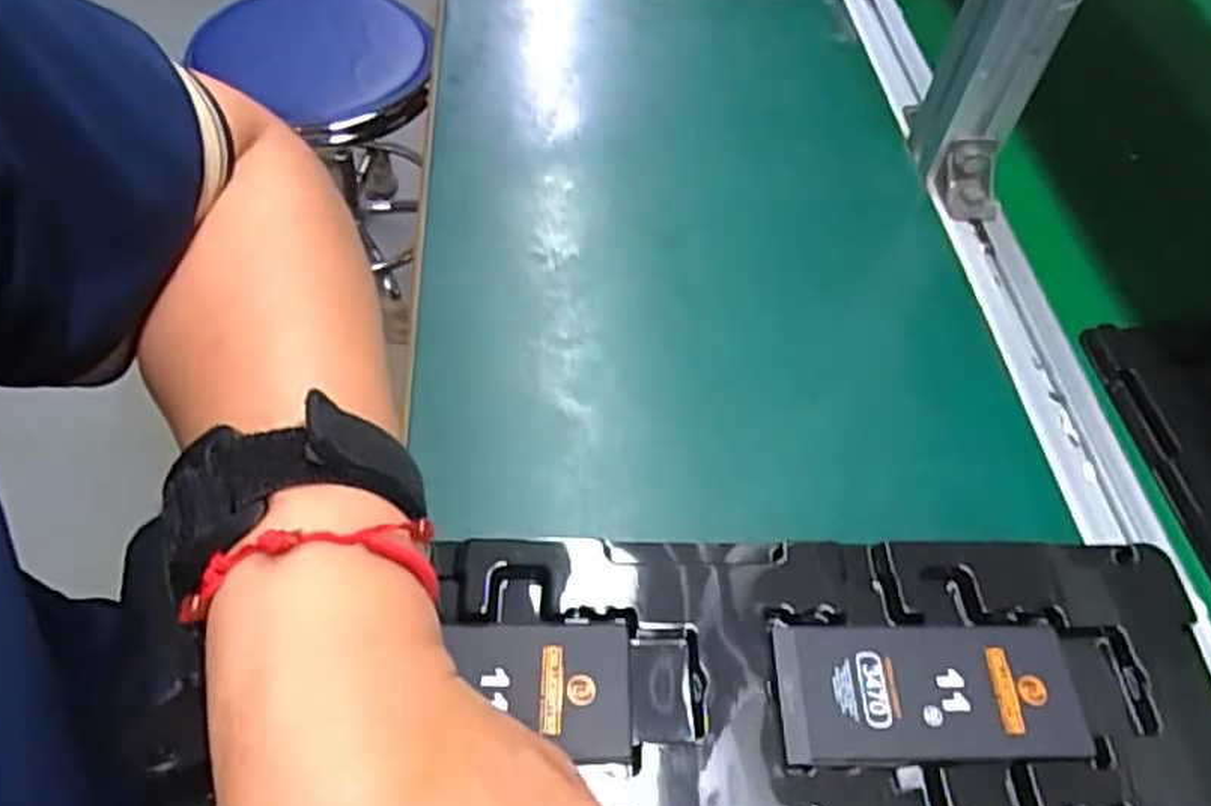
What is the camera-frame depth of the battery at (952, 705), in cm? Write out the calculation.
Edges: (777, 696), (1079, 696)
Physical size across the view ≈ 9.8 cm
Size in the image = 1079 - 777 = 302 px
Focal length ≈ 860 px
Distance = focal length · physical size / size in the image = 860 · 9.8 / 302 = 27.9 cm
